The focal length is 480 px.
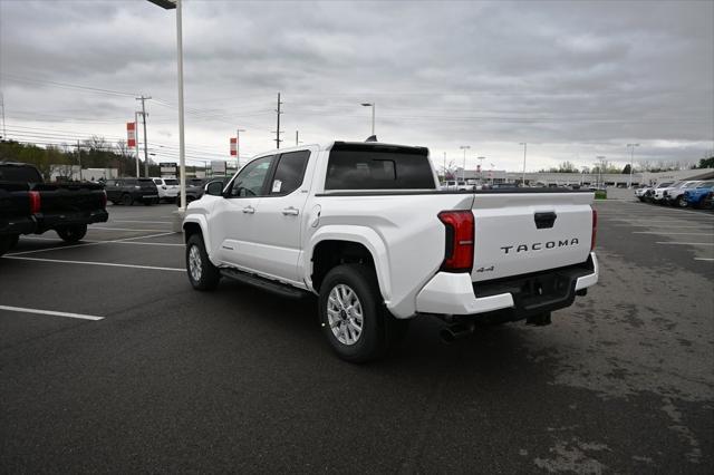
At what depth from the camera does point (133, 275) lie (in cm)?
778

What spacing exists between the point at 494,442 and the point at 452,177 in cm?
7456

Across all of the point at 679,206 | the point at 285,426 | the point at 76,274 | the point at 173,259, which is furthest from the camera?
the point at 679,206

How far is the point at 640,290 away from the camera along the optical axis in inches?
278

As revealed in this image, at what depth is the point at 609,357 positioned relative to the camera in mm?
4344

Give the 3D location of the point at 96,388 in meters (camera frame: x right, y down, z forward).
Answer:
(-1.95, 1.13, 3.58)

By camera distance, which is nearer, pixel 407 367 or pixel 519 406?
pixel 519 406

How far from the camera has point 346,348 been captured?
4066mm

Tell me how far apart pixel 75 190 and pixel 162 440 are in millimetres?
9616

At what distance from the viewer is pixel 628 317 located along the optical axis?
18.5 feet

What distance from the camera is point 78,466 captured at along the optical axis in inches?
103

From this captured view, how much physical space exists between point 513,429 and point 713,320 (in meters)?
3.99

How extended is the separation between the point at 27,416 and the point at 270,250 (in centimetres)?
249

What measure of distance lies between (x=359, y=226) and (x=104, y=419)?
7.28 ft

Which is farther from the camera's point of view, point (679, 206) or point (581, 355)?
point (679, 206)

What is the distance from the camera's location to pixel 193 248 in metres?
6.80

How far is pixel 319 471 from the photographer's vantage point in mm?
2602

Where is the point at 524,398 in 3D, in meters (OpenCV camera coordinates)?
(1.22, 1.18, 3.49)

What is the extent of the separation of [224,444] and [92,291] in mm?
4844

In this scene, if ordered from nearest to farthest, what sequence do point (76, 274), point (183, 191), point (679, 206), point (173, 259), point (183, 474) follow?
point (183, 474) < point (76, 274) < point (173, 259) < point (183, 191) < point (679, 206)

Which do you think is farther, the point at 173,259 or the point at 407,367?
the point at 173,259

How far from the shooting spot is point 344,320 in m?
4.12

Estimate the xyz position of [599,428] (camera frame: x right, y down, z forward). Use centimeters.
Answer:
(156, 123, 307)
